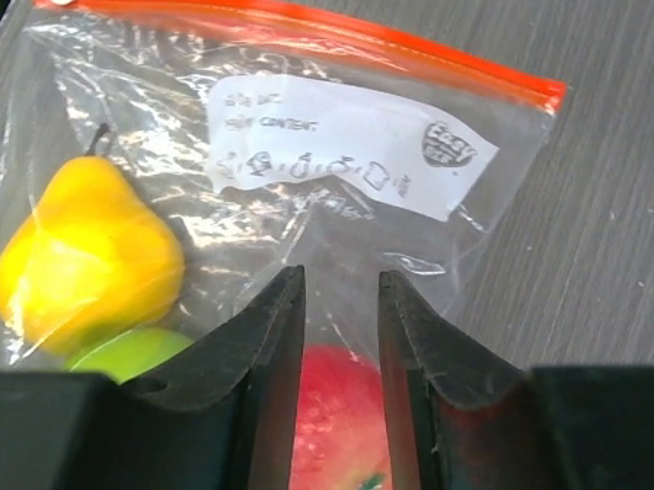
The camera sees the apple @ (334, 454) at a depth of 22.9cm.
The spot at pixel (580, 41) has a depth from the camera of 32.1cm.
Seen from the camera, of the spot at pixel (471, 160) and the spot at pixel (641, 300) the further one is the spot at pixel (641, 300).
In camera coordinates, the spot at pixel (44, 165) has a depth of 29.1cm.
